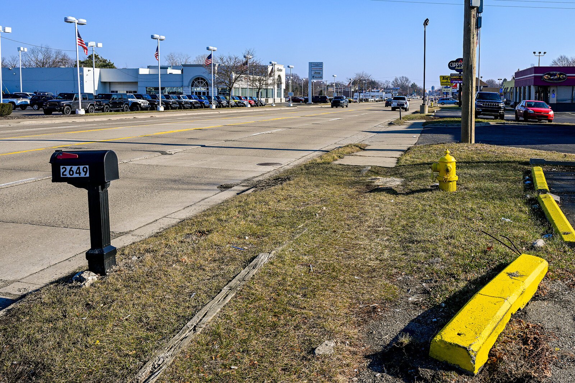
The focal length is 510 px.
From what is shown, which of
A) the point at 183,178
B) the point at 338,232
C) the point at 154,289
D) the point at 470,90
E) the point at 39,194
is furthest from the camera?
the point at 470,90

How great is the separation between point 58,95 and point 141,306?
47482 mm

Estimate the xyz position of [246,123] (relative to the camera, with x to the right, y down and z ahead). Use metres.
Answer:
(-2.21, -3.72, 27.86)

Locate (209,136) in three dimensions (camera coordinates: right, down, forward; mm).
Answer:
(-2899, -2033, 19031)

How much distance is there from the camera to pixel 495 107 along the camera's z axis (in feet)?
107

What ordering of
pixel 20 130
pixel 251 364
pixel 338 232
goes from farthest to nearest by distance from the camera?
pixel 20 130 → pixel 338 232 → pixel 251 364

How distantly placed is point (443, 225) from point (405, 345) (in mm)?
2959

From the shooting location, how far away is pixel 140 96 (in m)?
52.2

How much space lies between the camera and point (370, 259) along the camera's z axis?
496 cm

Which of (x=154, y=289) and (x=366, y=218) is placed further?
(x=366, y=218)

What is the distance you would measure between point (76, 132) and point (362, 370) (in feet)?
63.9

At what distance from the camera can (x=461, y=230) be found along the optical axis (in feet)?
19.0

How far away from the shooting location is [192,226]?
6.31 meters

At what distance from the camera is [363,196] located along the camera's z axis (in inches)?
312

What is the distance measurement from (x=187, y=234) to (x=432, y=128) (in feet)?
69.0

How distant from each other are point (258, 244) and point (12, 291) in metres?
2.35

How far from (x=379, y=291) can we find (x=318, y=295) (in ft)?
1.70

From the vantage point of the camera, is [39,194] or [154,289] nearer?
[154,289]

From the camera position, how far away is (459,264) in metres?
4.73

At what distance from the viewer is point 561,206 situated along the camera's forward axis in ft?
23.6

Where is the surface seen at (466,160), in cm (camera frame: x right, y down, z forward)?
(400, -70, 1148)

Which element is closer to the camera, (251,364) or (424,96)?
(251,364)

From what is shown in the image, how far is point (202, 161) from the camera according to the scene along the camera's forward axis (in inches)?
501
